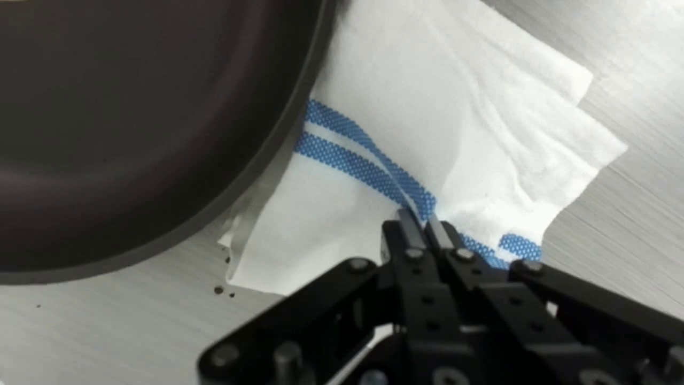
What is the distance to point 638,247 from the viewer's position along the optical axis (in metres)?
0.247

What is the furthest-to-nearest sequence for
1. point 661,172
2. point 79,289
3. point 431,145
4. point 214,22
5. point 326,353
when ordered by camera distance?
point 79,289 → point 661,172 → point 214,22 → point 431,145 → point 326,353

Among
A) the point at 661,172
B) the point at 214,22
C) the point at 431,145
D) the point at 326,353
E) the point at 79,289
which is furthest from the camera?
the point at 79,289

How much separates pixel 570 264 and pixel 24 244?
0.307 metres

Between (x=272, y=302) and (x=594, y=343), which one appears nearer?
(x=594, y=343)

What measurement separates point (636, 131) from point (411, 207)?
146 mm

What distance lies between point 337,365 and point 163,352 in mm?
220

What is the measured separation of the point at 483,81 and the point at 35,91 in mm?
231

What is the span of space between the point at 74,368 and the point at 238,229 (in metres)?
0.178

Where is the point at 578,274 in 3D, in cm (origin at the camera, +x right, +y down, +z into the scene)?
(15.4, 5.2, 25.4)

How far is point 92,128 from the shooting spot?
0.217m

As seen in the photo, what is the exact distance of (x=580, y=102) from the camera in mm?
213

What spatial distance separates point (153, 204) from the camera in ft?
0.699

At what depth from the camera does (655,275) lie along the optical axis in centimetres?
25.4

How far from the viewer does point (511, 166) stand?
0.191 metres

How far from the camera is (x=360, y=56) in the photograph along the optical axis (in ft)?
0.579

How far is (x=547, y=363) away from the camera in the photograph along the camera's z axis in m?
0.078

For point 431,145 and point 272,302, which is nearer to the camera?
point 431,145

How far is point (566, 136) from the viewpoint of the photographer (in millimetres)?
198

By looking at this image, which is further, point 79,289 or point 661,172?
point 79,289

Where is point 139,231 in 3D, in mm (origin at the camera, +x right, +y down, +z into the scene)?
(-99, 18, 193)

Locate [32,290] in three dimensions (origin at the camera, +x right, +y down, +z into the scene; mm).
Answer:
(-204, 64, 260)

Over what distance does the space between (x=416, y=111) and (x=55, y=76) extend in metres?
0.188
